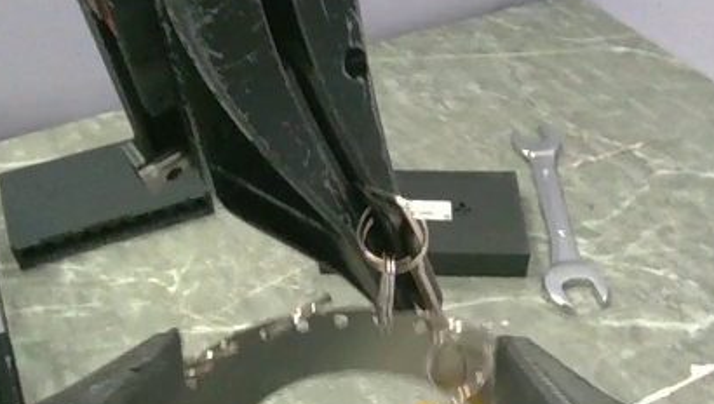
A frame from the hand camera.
From where the picture was taken, the point at <270, 303> is about 0.56 m away.
The distance separating the point at <215, 47> and the point at <298, 33> is roughly 0.02 m.
The z-distance from the camera to the point at <479, 225> is 0.58 m.
The point at <554, 145> lies at a distance from the point at <498, 274> of about 0.18 m.
In this image, the depth of the point at <498, 274> is roughly 0.57 m.
The point at <215, 47> appears at a camera distance of 0.18 m.
By my estimate, the point at <155, 277> is 0.58 m from the camera.
Between the point at <554, 145> and the point at <298, 33>, the object deeper in the scene is the point at <554, 145>.
